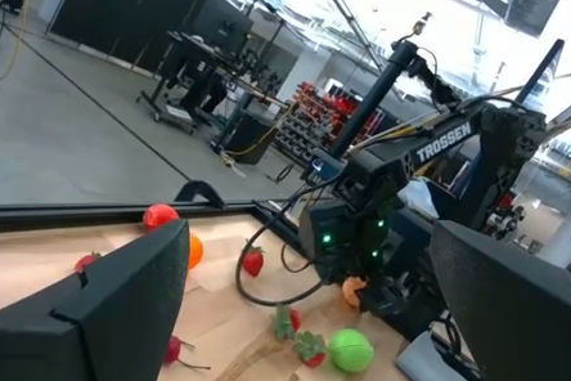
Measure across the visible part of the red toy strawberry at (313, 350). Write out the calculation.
Physical size ~ 4.1 cm
Endpoints: (298, 334), (323, 360)
Size in the image = sqrt((323 - 298)**2 + (360 - 334)**2) = 36 px
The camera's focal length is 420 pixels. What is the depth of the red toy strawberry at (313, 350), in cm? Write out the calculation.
Distance = focal length * physical size / size in the image = 420 * 4.1 / 36 = 47.8 cm
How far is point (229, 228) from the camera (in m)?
0.730
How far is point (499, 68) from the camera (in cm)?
429.2
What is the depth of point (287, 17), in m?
4.873
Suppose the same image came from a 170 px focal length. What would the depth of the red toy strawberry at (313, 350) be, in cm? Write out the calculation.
Distance = focal length * physical size / size in the image = 170 * 4.1 / 36 = 19.4 cm
